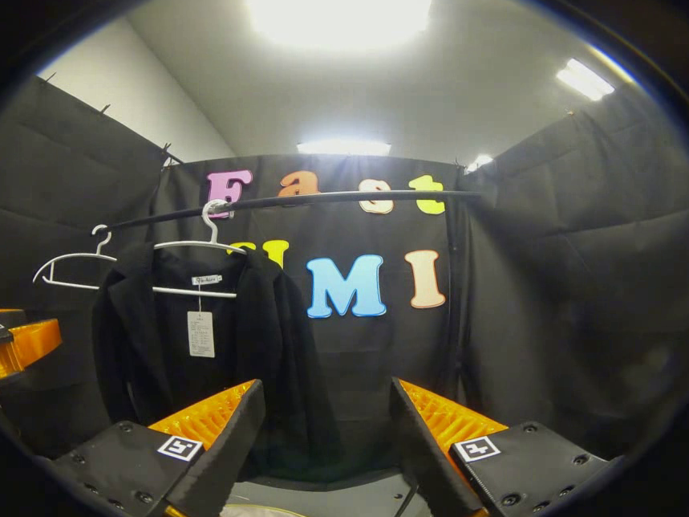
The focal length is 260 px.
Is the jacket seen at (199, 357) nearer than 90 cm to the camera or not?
yes

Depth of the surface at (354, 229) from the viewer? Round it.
about 122 cm

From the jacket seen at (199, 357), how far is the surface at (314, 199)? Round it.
about 38 cm

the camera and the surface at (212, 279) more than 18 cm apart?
yes

